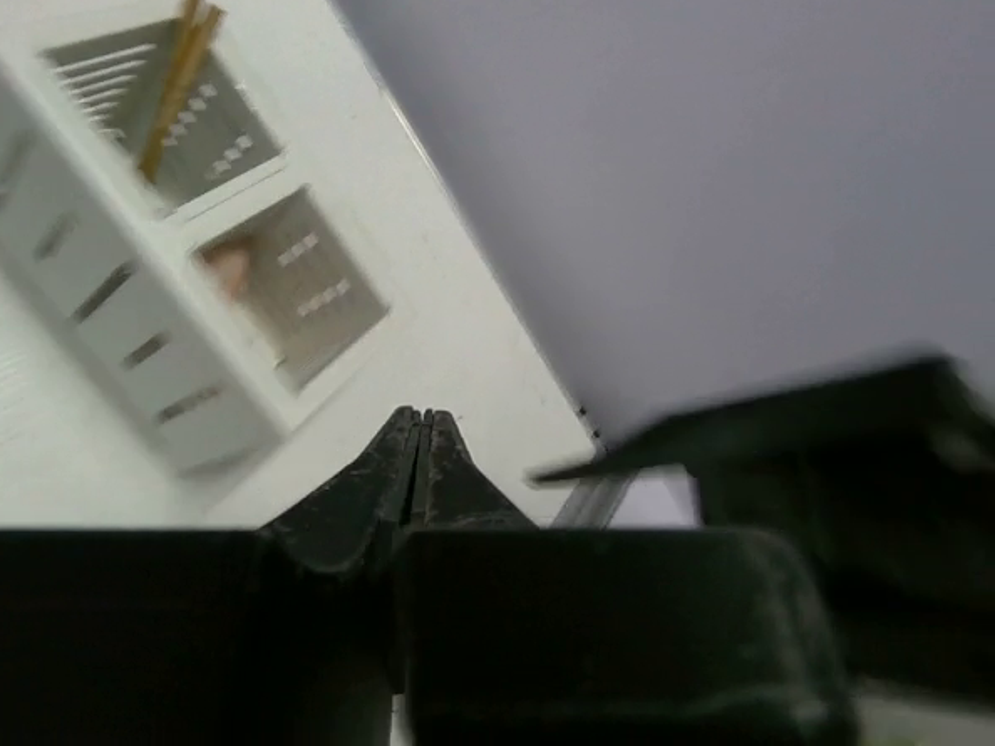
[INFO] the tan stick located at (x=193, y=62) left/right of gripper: Left
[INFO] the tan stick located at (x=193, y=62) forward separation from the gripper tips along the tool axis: 20.3cm
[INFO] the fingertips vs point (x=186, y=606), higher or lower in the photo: Higher
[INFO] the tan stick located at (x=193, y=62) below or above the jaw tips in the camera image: Above
